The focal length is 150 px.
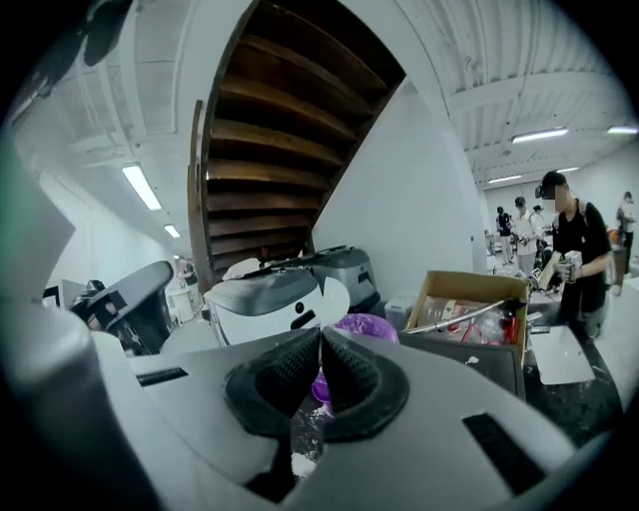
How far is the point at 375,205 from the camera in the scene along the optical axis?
132.0 centimetres

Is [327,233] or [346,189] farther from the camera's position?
[327,233]

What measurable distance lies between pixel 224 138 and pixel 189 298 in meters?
4.47

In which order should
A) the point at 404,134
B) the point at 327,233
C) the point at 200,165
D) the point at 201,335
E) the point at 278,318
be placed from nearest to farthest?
the point at 278,318 < the point at 200,165 < the point at 404,134 < the point at 327,233 < the point at 201,335

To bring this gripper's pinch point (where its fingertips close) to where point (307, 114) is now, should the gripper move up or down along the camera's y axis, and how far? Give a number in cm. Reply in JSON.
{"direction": "up", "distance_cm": 101.3}

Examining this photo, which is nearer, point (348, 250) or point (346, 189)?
point (348, 250)

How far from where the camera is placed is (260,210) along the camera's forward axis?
1.36 meters

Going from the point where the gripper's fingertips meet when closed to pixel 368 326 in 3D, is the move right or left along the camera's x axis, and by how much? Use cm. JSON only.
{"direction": "right", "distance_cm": 10.3}

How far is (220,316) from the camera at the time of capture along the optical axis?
0.58 metres

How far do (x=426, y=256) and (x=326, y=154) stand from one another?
124.6 centimetres

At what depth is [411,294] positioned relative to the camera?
1034 mm

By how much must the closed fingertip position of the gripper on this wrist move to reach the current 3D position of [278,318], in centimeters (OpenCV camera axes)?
(-16.8, 20.6, 45.5)

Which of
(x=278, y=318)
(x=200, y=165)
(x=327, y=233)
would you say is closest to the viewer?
(x=278, y=318)

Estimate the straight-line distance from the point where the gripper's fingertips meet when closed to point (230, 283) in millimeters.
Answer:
754

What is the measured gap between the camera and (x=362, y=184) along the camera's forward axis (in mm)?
1355

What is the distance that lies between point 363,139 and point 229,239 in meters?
1.69

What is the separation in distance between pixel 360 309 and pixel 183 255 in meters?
5.56

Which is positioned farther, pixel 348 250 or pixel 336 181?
pixel 336 181

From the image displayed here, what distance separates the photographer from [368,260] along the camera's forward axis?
1.28m

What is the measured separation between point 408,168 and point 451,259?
81.7 cm

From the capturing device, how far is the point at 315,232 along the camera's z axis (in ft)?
6.59

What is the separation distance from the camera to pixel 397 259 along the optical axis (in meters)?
1.27

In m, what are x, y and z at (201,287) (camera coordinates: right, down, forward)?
(-1.219, 0.341, 1.263)

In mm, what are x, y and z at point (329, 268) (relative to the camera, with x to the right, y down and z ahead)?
(58, 109, 1094)

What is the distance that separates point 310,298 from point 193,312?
4571 millimetres

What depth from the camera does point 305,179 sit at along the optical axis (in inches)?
52.37

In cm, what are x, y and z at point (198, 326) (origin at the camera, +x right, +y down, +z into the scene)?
(-271.3, 159.6, 255.9)
